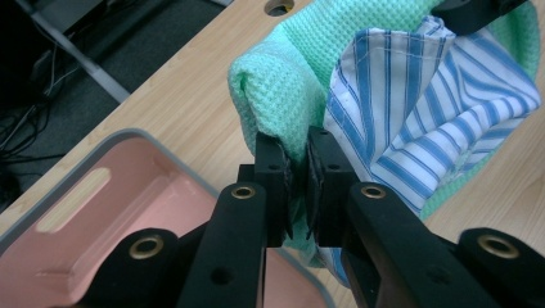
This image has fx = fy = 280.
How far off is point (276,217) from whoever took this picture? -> The depth is 8.4 centimetres.
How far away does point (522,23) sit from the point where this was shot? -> Around 13.2 centimetres.
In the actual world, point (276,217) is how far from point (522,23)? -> About 15.1 centimetres.
